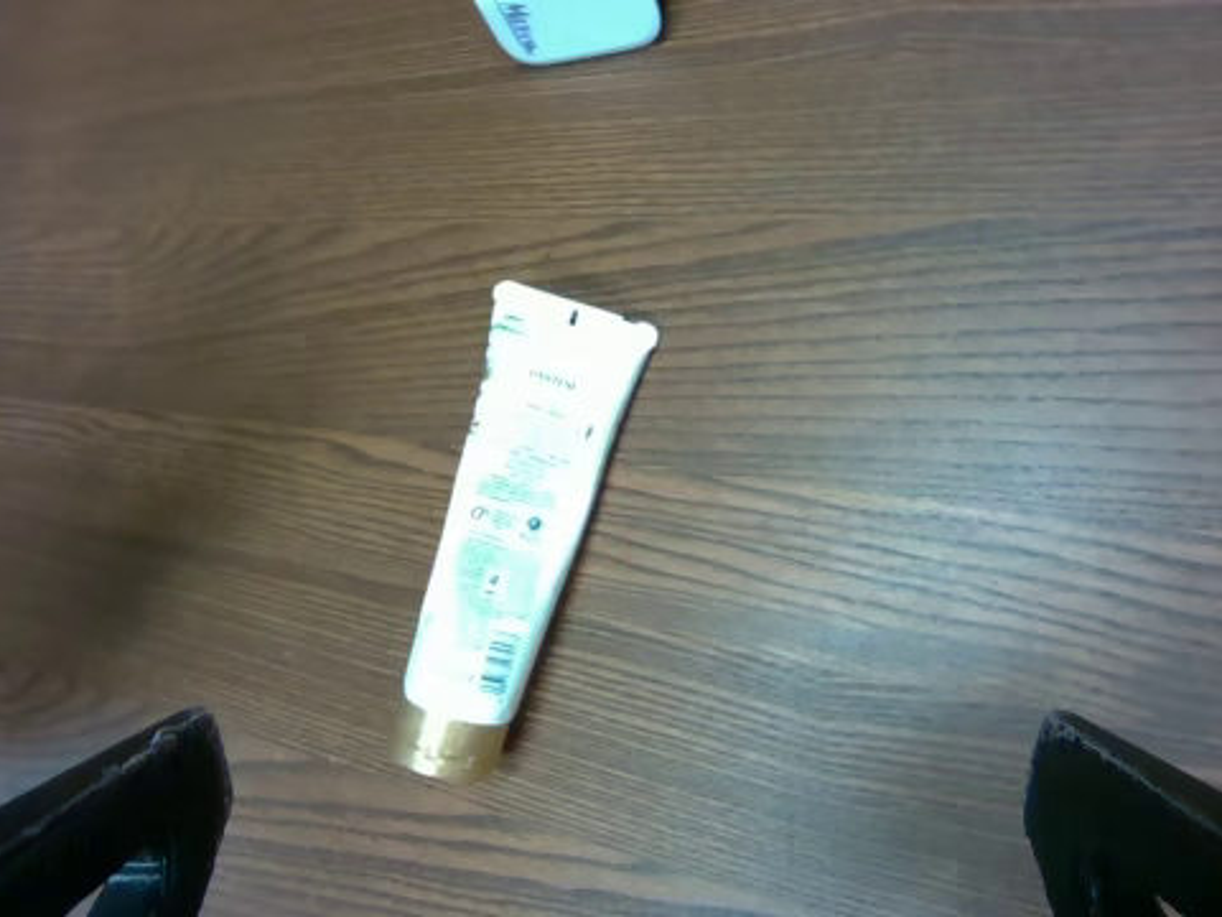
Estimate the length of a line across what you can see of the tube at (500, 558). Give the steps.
Real size ≈ 21.4 cm
Endpoints: (435, 775), (578, 305)
Apparent size = sqrt((578 - 435)^2 + (775 - 305)^2) = 491 px
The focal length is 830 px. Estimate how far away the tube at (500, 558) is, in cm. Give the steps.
Depth = focal length * real size / apparent size = 830 * 21.4 / 491 = 36.2 cm
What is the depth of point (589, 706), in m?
0.364
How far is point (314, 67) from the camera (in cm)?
50.8
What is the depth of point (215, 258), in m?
0.507
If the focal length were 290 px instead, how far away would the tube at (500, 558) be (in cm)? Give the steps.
Depth = focal length * real size / apparent size = 290 * 21.4 / 491 = 12.6 cm
